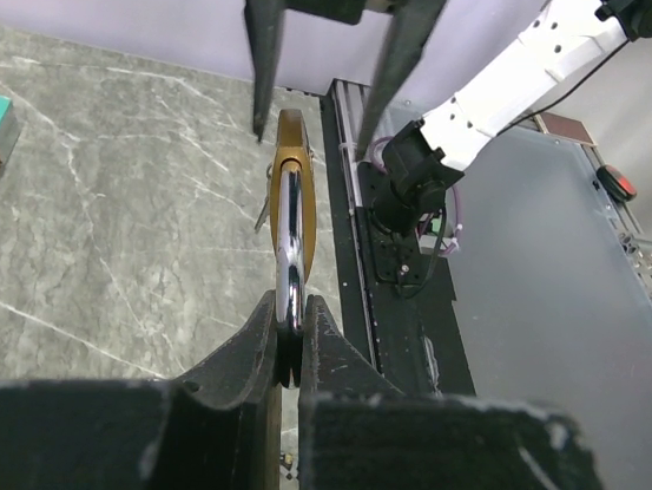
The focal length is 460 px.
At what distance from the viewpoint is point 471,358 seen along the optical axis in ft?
1.830

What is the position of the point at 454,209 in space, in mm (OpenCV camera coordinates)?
(194, -53, 703)

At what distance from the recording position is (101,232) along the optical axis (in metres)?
0.488

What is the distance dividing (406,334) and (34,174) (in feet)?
1.494

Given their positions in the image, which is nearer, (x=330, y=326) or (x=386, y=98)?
(x=330, y=326)

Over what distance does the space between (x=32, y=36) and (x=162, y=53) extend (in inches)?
6.76

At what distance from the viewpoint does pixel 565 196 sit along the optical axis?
0.829 m

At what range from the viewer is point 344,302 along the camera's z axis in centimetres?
54.7

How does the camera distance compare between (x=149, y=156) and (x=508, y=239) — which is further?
(x=508, y=239)

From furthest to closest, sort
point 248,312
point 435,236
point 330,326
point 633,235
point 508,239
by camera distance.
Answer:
point 633,235, point 508,239, point 435,236, point 248,312, point 330,326

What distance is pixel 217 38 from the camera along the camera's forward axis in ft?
2.281

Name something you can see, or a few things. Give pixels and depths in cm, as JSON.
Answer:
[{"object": "brass padlock", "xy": [294, 188], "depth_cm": 14.6}]

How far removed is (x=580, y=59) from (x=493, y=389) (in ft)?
1.185

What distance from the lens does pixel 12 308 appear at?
41.6cm

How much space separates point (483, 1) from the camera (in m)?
0.699

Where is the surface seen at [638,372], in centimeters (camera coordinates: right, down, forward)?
(43.6, 17.8, 64.3)

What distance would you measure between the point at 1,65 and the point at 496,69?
0.588 metres

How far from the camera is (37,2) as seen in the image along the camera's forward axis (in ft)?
2.053
